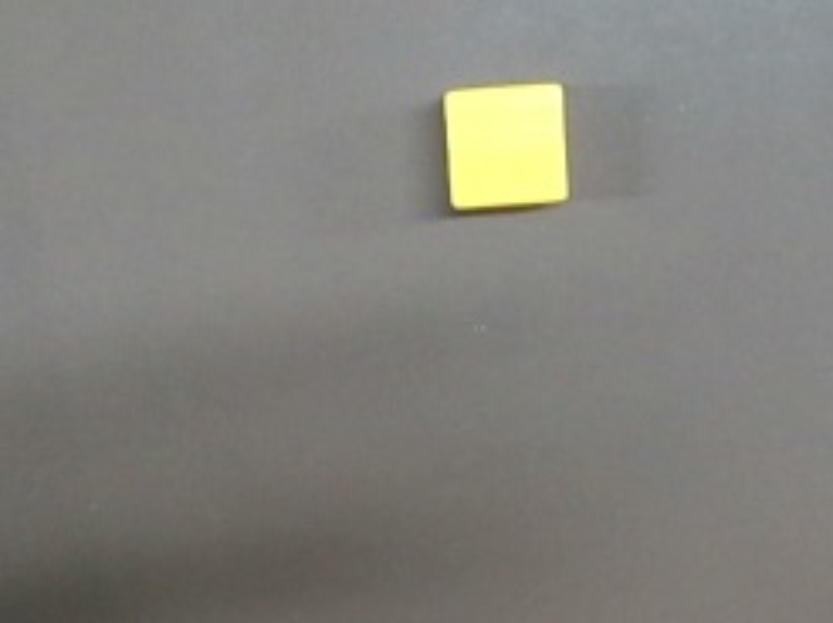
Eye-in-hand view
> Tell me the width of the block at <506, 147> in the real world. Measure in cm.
The block at <506, 147>: about 5.3cm.
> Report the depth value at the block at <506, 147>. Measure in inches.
The block at <506, 147> sits about 22.4in away.
